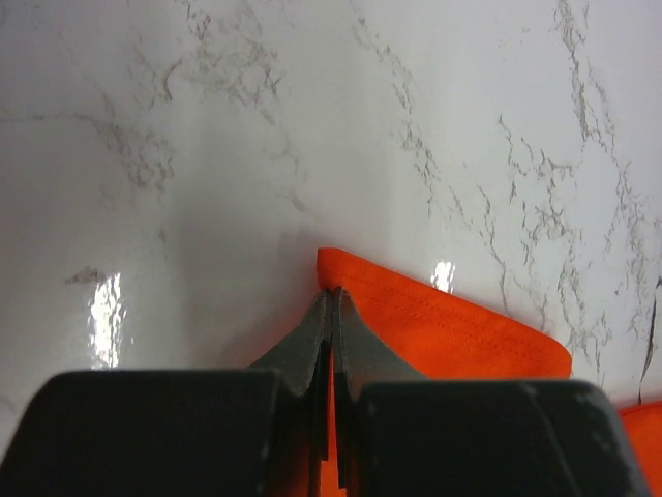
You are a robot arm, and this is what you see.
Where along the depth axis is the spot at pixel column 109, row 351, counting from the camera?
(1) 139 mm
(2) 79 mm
1
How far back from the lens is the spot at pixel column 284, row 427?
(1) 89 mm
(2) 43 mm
2
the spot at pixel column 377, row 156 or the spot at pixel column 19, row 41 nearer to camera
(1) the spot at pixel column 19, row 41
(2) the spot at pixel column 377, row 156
1
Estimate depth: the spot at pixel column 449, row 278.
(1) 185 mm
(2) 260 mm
1
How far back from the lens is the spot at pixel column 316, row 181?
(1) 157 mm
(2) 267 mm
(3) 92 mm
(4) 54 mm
1
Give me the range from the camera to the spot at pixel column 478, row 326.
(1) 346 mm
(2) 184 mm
2
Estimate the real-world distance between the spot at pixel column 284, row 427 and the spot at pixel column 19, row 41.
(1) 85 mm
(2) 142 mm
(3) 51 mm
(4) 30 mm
2
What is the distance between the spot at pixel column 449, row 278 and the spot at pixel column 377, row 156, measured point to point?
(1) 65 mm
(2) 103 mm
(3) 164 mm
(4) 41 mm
1
